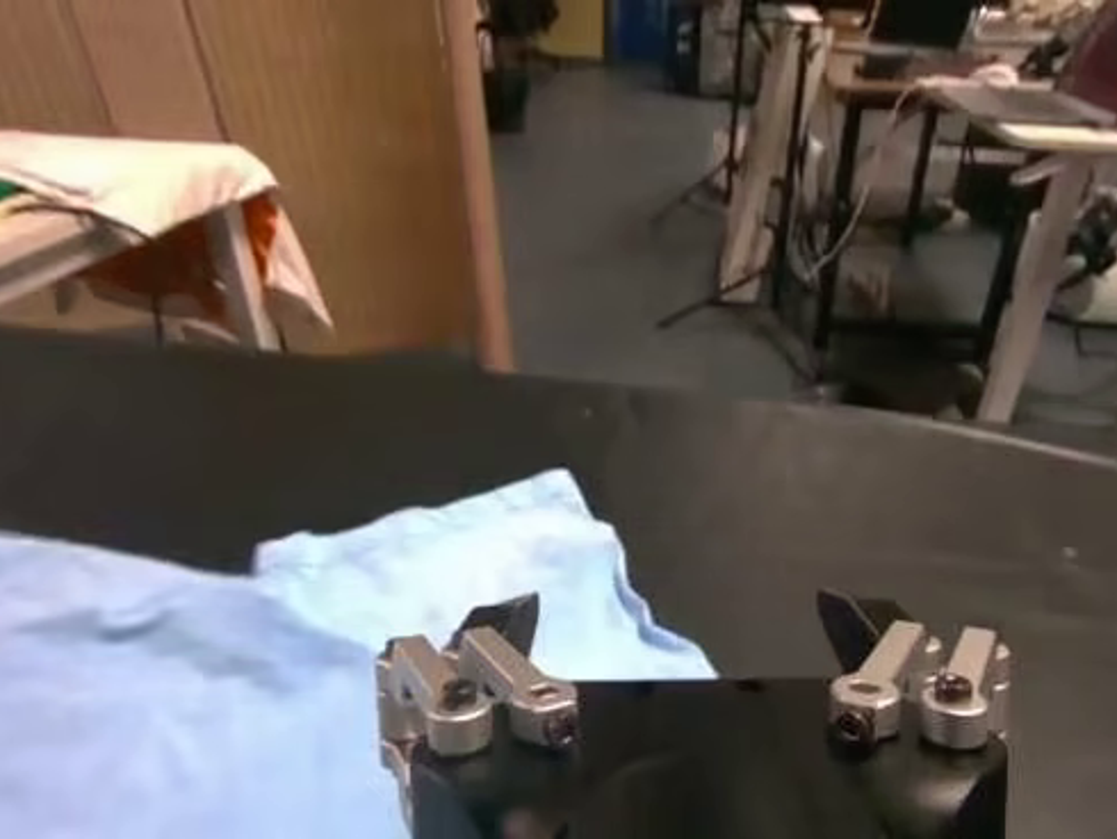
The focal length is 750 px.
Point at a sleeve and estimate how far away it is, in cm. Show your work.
Position in the image: (447, 559)
Opposite edges: (254, 574), (628, 574)
Apparent span = 628 - 254 = 374 px
Physical span ≈ 17.7 cm
Distance = focal length · physical span / apparent span = 750 · 17.7 / 374 = 35.5 cm
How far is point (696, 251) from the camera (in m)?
3.025
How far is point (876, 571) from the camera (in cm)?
37.5
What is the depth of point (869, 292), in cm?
262.4
